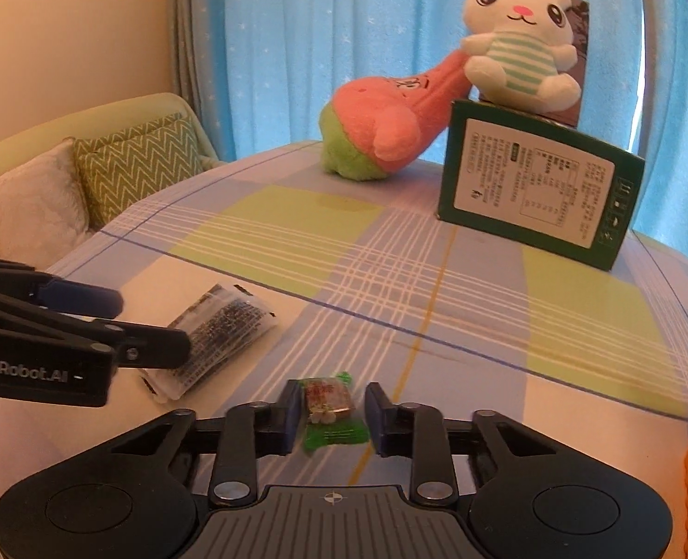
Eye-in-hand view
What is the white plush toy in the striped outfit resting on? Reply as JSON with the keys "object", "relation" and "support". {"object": "white plush toy", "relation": "on", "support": "green box"}
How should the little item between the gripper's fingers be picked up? Gently, with a light squeeze from both sides.
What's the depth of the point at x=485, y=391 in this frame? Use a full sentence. The scene depth at the point at x=485, y=391 is 17.2 cm.
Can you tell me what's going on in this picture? A black gripper is positioned around a small wrapped item on a table with a checked cloth, with another dark robotic part at the left and plush toys, a box, a couch and blue curtains beyond.
